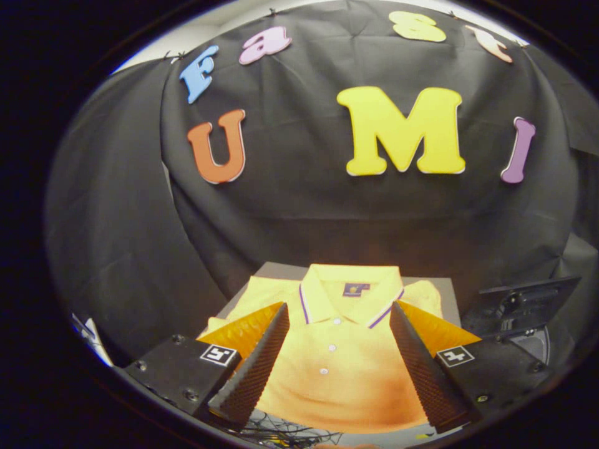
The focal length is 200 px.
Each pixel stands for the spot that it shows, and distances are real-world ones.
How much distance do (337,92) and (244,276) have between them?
0.93 metres

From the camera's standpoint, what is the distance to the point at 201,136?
663mm

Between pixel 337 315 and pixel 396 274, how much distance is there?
121 mm

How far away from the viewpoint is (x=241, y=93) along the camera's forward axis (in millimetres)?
541

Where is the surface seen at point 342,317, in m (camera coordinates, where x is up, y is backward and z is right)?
(-0.142, -0.235, 0.050)

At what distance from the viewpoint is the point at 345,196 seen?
23.73 inches

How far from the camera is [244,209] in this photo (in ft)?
2.47

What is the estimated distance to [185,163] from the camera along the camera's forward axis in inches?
28.79

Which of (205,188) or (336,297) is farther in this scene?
(205,188)

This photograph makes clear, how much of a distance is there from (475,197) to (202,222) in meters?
1.09

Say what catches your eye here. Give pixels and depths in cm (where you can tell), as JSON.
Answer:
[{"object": "grey table", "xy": [448, 292], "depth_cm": 24.3}, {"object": "yellow polo shirt", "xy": [339, 350], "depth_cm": 19.0}, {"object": "dark machine", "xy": [523, 305]}]

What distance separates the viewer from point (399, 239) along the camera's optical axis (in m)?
0.62

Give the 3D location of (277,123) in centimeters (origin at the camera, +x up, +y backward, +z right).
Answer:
(35.9, -55.6, -8.6)

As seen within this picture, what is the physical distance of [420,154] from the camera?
0.45 m

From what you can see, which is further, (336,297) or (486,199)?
(486,199)

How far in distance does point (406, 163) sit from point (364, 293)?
42.9cm

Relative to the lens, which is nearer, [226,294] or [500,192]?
[500,192]

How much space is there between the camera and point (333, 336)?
8.29 inches
